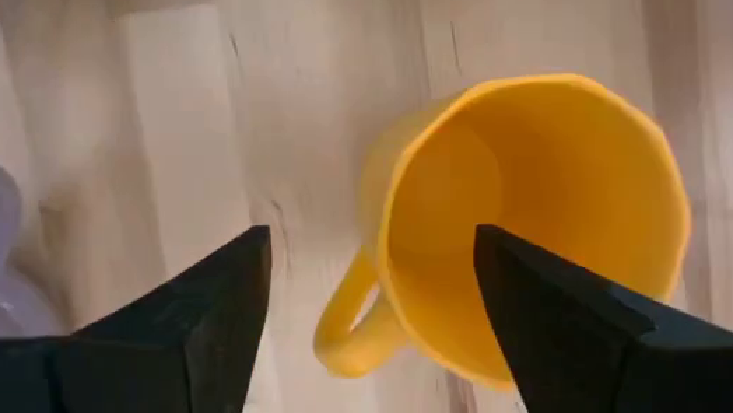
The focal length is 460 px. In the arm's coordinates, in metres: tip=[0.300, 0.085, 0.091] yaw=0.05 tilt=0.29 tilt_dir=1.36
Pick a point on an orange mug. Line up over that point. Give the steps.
Orange mug: pixel (528, 224)
Spot straight below the gripper: (341, 187)
Offset right in the picture ≈ 0.074 m
Offset up in the picture ≈ -0.013 m
Picture right, in the arm's axes = (cos(yaw), sin(yaw)) = (cos(0.05), sin(0.05)) = (0.999, 0.050)
Picture up, in the arm's axes = (-sin(yaw), cos(yaw)) = (-0.050, 0.999)
Move = offset right × picture right + offset up × picture up = 0.074 × (0.999, 0.050) + (-0.013) × (-0.050, 0.999) = (0.075, -0.009) m
Target = tip + move = (0.300, 0.085) + (0.075, -0.009) = (0.375, 0.076) m
Distance to move = √(0.075² + (-0.009)²) = 0.076 m
Lined up before moving (within 0.02 m)? 0.076 ≥ 0.02, so no
